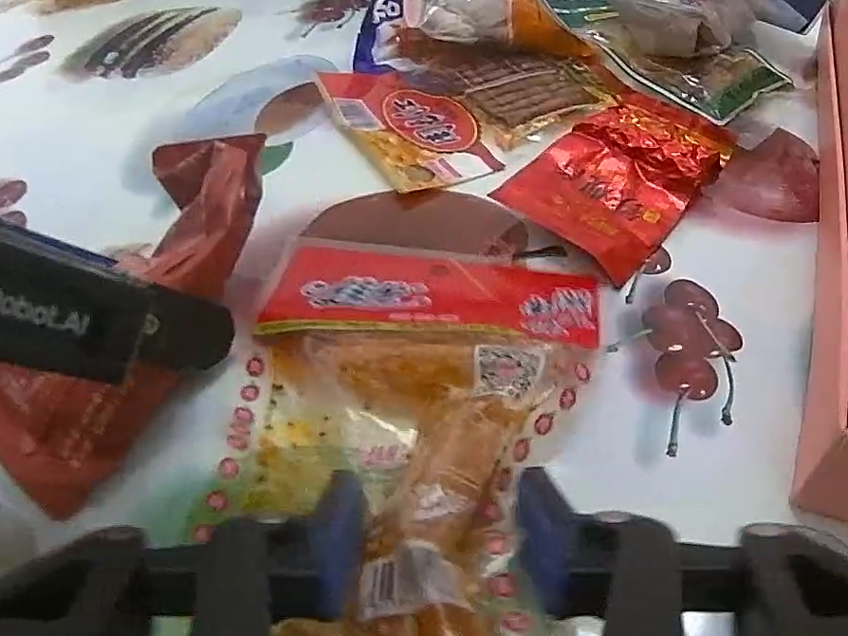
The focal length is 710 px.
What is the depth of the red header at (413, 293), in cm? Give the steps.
Actual span ≈ 9.9 cm
Edge pixels: (275, 287), (597, 302)
Apparent span = sqrt((597 - 275)^2 + (302 - 287)^2) = 322 px
Depth = focal length * actual span / apparent span = 710 * 9.9 / 322 = 21.8 cm
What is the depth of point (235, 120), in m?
0.295
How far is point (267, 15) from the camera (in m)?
0.376
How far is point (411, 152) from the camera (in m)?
0.272
